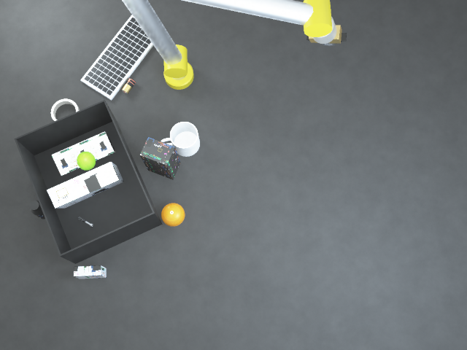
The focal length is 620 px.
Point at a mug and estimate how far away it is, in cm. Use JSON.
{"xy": [184, 138], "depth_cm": 205.8}
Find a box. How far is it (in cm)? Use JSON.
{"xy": [90, 272], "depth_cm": 187.7}
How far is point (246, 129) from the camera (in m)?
2.067
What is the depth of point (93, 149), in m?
1.979
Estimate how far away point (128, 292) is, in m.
1.930
